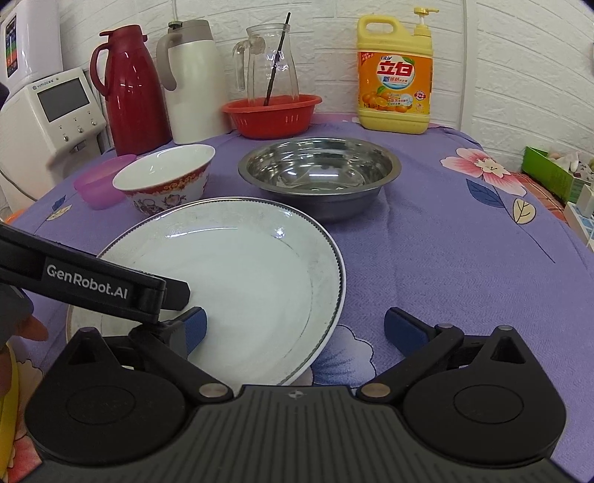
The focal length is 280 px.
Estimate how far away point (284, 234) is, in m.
0.192
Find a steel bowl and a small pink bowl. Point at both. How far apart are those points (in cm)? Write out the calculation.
Steel bowl: pixel (319, 175), depth: about 27.4 cm
Small pink bowl: pixel (98, 182), depth: about 26.5 cm
Difference across the image: about 26.1 cm
Depth difference = 27.4 - 26.5 = 0.9 cm
Total distance = sqrt(difference across the image^2 + depth difference^2) = sqrt(26.1^2 + 0.9^2) = 26.1 cm
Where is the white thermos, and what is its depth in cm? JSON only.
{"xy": [191, 82], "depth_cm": 42.1}
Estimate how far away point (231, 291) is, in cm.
17.1
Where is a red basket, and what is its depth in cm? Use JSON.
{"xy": [273, 113], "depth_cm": 41.5}
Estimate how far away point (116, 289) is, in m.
0.078
